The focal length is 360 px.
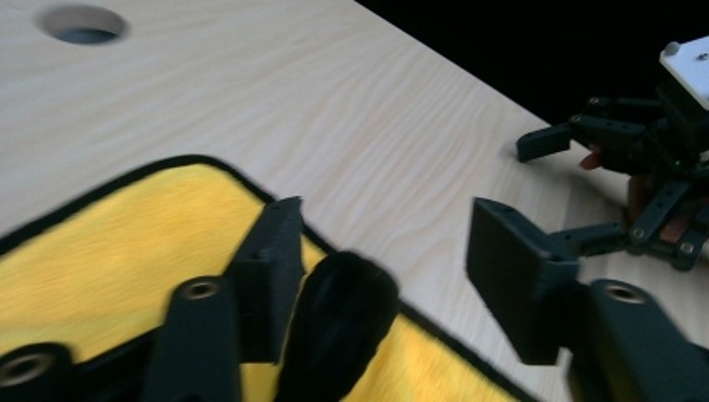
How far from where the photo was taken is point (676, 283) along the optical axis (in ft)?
0.882

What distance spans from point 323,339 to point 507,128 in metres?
0.288

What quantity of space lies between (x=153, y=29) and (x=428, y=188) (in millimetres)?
232

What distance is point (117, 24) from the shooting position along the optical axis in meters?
0.263

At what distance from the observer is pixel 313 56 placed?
1.008 ft

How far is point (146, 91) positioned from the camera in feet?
0.741

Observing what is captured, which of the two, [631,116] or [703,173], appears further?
[631,116]

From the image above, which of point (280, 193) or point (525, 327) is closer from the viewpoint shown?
point (525, 327)

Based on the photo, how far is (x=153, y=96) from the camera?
0.735 ft

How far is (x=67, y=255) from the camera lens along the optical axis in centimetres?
15.2

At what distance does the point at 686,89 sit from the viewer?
0.199 m

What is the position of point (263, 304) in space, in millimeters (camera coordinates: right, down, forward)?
(-18, 20, 72)

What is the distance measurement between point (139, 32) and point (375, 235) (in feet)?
0.729

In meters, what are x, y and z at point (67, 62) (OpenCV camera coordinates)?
(-0.175, -0.085, 0.220)

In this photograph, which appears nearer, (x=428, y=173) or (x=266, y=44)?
(x=428, y=173)

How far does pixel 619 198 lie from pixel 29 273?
1.330 feet

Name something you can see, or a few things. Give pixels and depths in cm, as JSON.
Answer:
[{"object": "yellow cloth", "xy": [107, 252], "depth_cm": 15.8}]

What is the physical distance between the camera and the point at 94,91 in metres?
0.213
